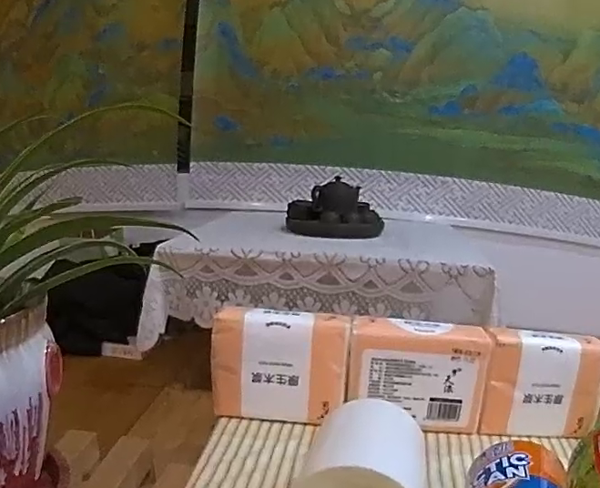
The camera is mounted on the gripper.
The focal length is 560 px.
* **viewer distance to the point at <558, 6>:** 1632 millimetres
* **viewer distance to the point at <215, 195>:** 1873 millimetres
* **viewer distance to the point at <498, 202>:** 1768 millimetres
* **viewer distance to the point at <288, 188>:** 1843 millimetres
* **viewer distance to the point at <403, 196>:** 1806 millimetres
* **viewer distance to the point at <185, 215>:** 1876 millimetres
